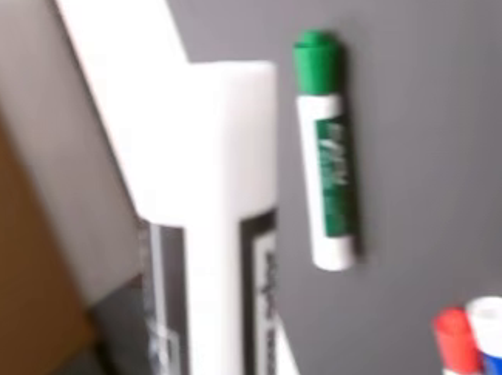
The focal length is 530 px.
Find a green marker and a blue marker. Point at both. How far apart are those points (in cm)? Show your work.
Green marker: pixel (317, 51), depth ≈ 23.3 cm
Blue marker: pixel (496, 318), depth ≈ 22.4 cm
Difference in the image plane ≈ 13.5 cm
Depth difference = 23.3 - 22.4 = 0.9 cm
Total distance = √(difference in the image plane² + depth difference²) = √(13.5² + 0.9²) = 13.5 cm
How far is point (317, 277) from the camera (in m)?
0.312
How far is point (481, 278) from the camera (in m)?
0.237
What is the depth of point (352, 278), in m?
0.293
